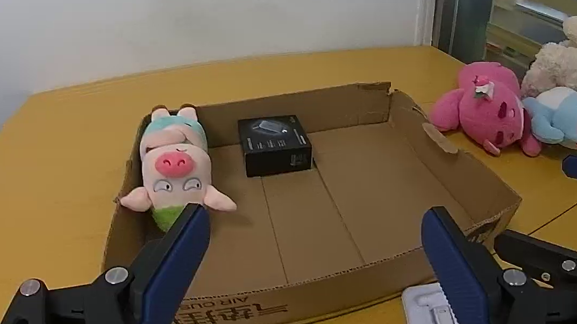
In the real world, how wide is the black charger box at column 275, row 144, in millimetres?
99 mm.

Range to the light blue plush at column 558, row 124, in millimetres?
487 mm.

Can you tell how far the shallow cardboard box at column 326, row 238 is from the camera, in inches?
14.9 in.

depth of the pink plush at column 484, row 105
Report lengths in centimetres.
51.7 cm.

